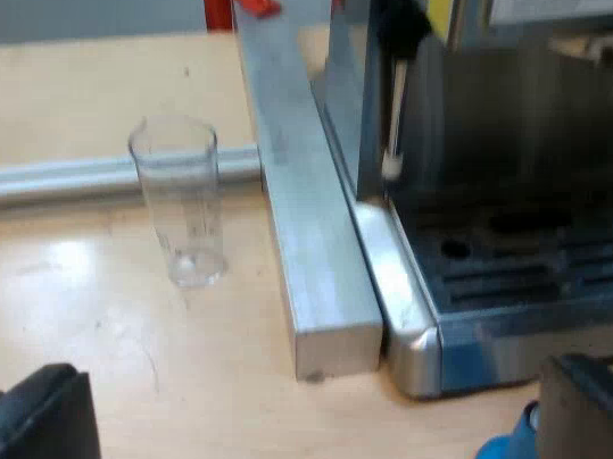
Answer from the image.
Tell me the distance from the viewpoint to the surface at (419,310). Roughly is fine.
Approx. 39cm.
Which of these is closer to the viewer: the surface at (15,141) or the surface at (367,257)?
The surface at (367,257).
Between the surface at (270,67) and the surface at (522,377), which is nearer the lens?
The surface at (522,377).
From where this photo was taken, how far away is the surface at (242,119)? Roughly is fine.
Approx. 63cm.
I'd like the distance from the camera to the surface at (218,73). Roughly is fine.
Approx. 69cm.
